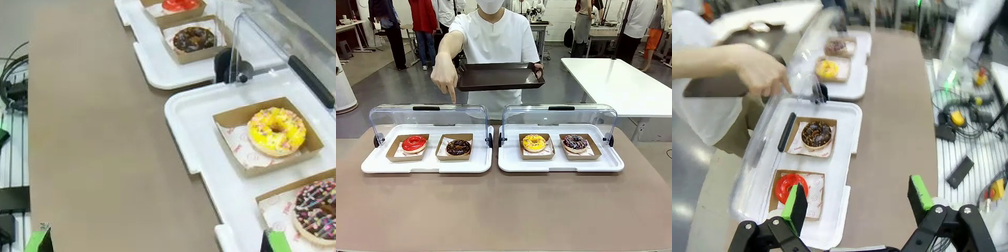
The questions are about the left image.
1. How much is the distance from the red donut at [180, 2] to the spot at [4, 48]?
210.5 cm
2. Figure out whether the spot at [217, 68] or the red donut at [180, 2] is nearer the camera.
the spot at [217, 68]
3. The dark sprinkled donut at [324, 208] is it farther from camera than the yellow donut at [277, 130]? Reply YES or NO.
NO
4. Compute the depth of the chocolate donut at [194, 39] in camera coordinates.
81.6 cm
